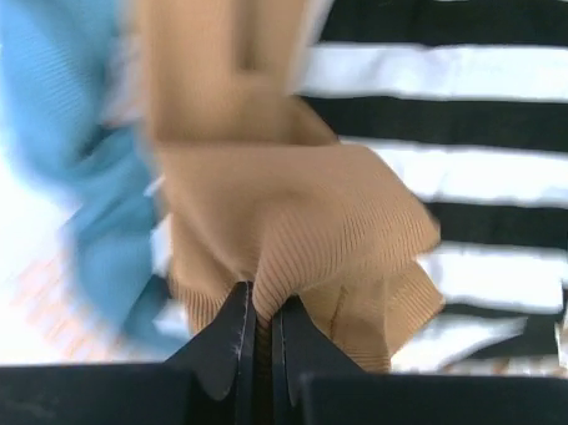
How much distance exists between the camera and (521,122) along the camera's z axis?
17.9 cm

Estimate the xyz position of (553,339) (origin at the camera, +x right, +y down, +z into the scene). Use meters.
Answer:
(0.108, 0.051, 0.194)

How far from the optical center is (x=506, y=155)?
18.0 cm

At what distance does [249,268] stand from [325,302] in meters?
0.024

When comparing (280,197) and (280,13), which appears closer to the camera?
(280,197)

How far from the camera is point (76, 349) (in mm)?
307

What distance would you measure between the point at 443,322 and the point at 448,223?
0.131ft

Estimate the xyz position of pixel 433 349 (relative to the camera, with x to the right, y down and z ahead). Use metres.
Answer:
(0.061, 0.056, 0.196)

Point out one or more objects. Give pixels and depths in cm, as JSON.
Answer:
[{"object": "blue garment", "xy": [61, 127], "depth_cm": 18.3}, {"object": "black-and-white striped garment", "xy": [473, 90], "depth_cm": 18.3}]

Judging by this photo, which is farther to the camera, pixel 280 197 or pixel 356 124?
pixel 356 124

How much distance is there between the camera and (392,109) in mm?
191

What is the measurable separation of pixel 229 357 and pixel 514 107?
0.145m

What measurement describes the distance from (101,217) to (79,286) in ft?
0.105

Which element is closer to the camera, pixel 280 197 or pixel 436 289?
pixel 280 197

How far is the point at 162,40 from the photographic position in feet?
0.517

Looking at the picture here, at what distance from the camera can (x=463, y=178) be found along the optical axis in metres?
0.185

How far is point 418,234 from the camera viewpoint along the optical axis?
0.481 feet

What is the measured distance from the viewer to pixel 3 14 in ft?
0.555
